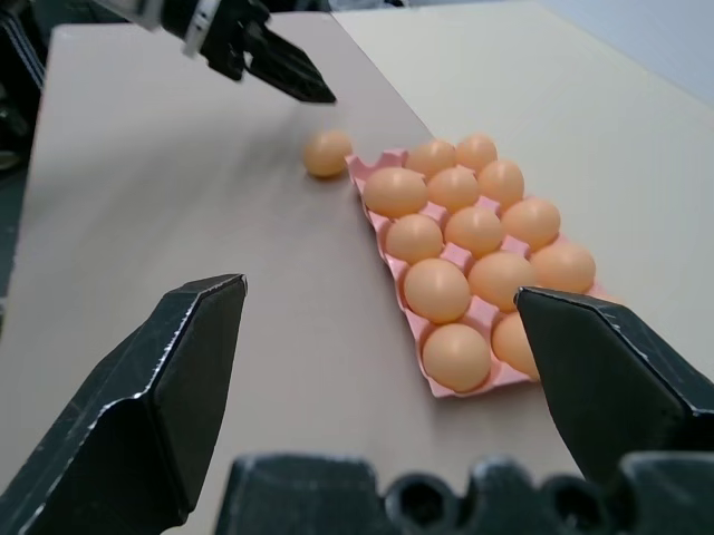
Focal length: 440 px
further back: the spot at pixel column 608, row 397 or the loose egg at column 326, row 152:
The loose egg at column 326, row 152.
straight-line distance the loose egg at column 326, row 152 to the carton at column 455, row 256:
15.5 cm.
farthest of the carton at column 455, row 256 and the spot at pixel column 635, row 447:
The carton at column 455, row 256.
